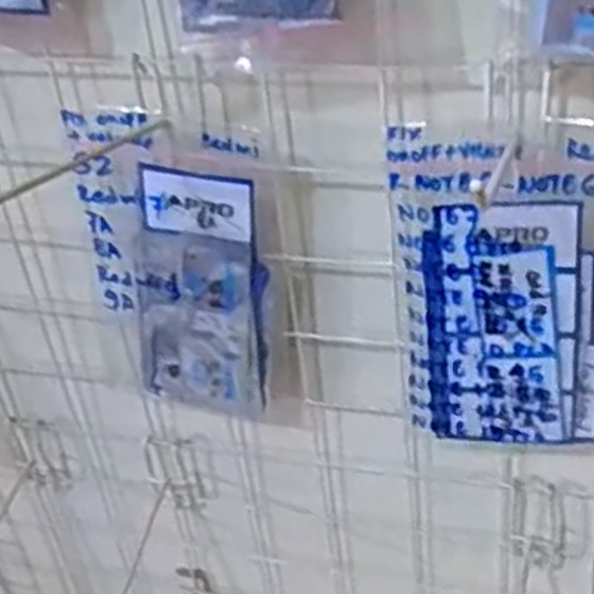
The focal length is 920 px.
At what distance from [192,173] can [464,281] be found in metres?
0.15

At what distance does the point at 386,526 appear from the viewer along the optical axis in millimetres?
661

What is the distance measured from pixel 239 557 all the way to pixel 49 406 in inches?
7.37

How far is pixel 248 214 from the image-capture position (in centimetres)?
48.9

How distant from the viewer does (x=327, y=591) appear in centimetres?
70.8

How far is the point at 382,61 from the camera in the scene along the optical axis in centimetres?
42.9

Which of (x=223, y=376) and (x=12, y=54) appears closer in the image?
(x=12, y=54)

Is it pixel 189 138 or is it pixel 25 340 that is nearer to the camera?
pixel 189 138

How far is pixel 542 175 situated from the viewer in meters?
0.43

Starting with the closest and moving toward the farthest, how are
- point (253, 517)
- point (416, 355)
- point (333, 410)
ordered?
point (416, 355) → point (333, 410) → point (253, 517)

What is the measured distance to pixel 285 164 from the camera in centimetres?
47.8

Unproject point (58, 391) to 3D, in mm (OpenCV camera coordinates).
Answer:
(-164, 63, 643)

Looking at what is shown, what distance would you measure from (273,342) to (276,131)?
13.4 centimetres

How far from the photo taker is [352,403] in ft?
1.94

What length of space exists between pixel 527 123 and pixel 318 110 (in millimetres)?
107

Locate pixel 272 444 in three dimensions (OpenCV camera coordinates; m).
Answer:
(-0.017, 0.097, 0.630)

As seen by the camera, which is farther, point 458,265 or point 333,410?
point 333,410

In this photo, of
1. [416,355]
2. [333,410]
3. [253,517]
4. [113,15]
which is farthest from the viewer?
[253,517]

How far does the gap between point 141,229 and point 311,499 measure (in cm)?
25.0

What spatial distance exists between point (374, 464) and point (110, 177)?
264 mm

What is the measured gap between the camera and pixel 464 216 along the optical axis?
44.7cm

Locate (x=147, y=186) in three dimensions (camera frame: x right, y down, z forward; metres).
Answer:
(-0.081, -0.060, 0.490)

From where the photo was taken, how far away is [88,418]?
65.7 cm
